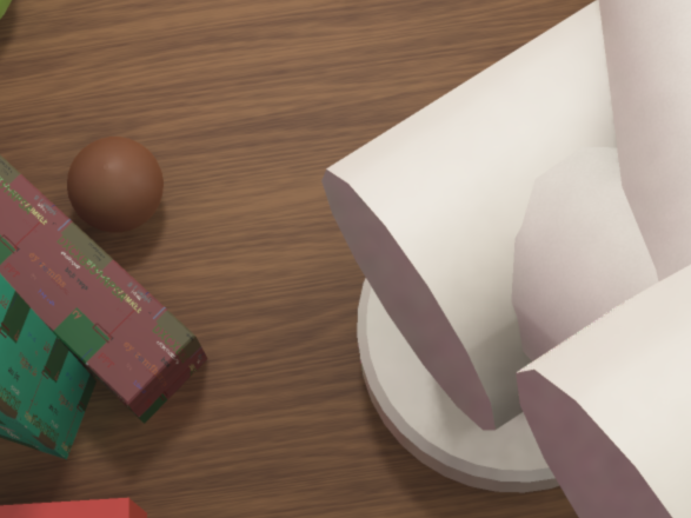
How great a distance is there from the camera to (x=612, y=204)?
40.5cm

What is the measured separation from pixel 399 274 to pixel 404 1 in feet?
0.89

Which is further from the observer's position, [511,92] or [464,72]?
[464,72]

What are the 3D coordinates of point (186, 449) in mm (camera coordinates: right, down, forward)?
(-69, 83, 628)

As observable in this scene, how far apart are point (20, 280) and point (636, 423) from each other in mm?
350

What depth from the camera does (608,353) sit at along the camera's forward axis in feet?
1.14

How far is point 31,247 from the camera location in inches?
24.26

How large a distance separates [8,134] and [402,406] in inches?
9.16

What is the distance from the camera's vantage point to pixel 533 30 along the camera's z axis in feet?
2.24

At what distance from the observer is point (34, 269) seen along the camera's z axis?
61.3 cm

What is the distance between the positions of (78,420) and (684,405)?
358 mm

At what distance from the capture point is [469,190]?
0.43 metres

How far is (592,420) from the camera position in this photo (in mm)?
333

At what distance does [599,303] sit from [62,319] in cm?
28.7

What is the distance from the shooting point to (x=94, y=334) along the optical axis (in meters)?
0.60

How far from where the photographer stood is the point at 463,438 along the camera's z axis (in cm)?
58.9

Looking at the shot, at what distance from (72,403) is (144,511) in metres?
0.06

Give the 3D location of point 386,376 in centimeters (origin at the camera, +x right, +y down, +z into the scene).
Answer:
(1.7, 4.8, 59.8)

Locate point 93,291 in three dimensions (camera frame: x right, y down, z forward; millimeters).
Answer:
(-106, 14, 609)
